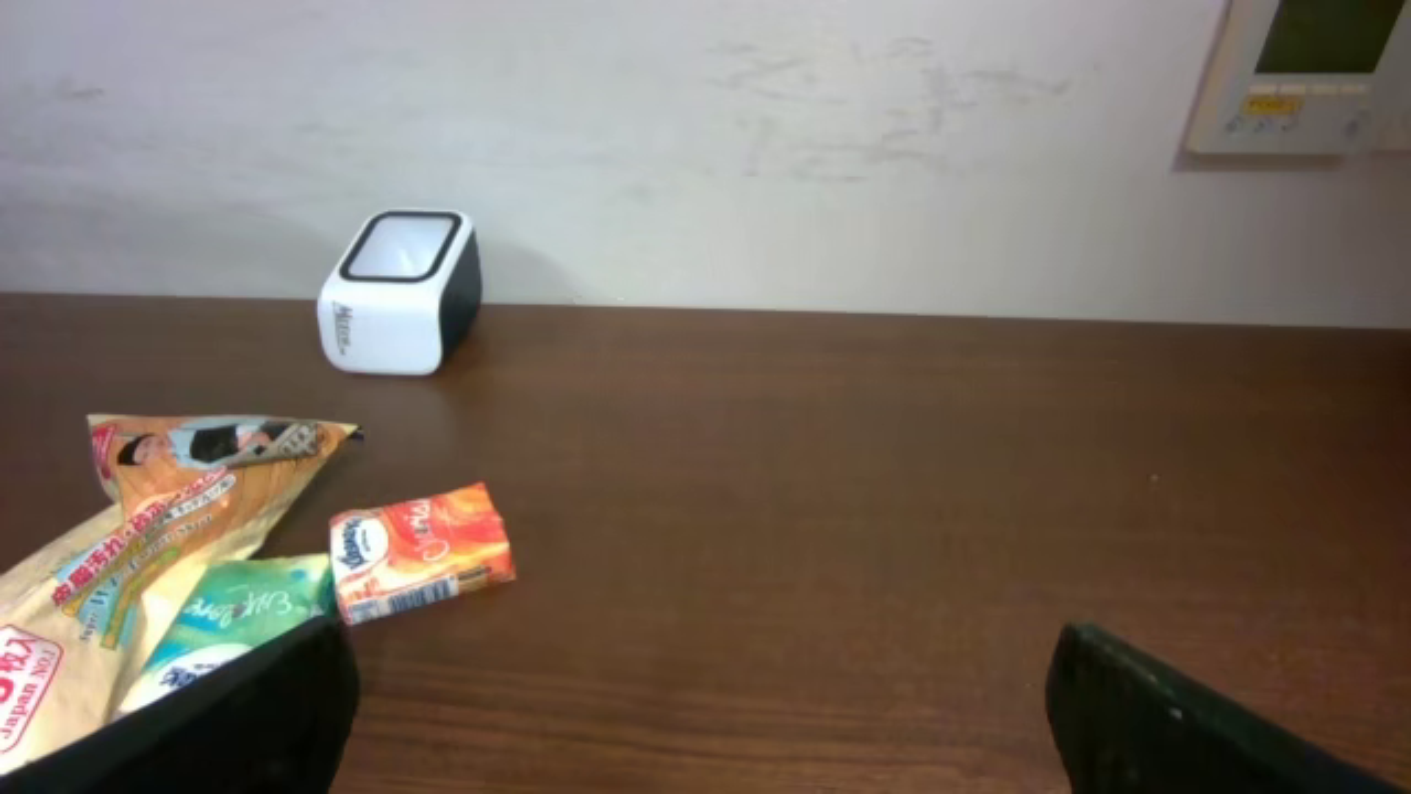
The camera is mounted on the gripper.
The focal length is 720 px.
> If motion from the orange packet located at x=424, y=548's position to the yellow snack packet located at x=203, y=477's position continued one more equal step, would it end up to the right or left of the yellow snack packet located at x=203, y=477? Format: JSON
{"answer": "left"}
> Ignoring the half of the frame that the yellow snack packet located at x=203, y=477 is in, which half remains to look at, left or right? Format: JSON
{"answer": "right"}
